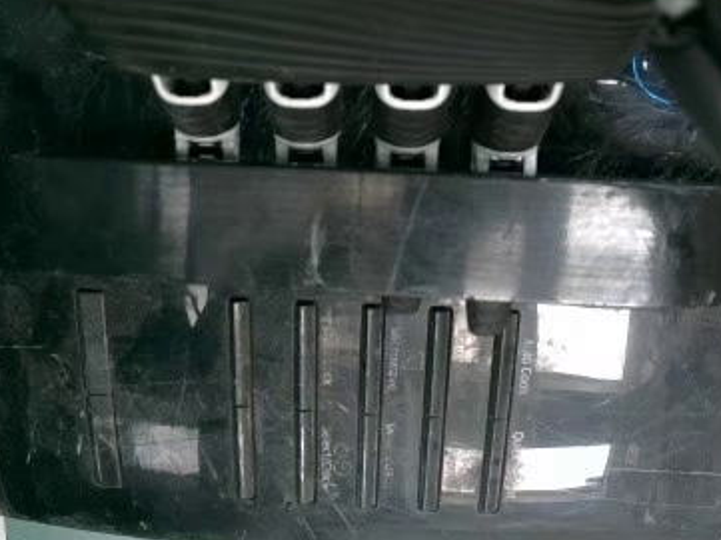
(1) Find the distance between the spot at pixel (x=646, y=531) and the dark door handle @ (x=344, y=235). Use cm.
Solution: 13.3
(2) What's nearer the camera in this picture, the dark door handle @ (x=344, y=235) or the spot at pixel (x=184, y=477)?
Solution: dark door handle @ (x=344, y=235)
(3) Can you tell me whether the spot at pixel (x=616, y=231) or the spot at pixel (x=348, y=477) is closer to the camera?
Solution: spot at pixel (x=616, y=231)
